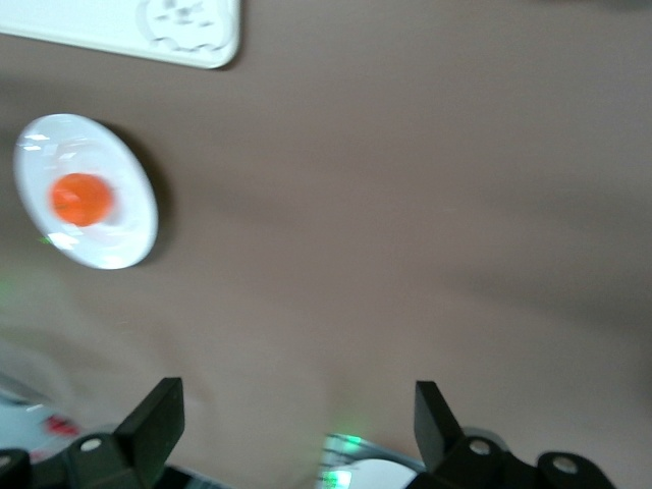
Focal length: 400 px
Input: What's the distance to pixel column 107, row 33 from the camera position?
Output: 477 mm
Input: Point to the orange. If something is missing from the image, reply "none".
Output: column 80, row 200
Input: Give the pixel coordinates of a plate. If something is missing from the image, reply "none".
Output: column 124, row 236
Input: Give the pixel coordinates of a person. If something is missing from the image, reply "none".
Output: none
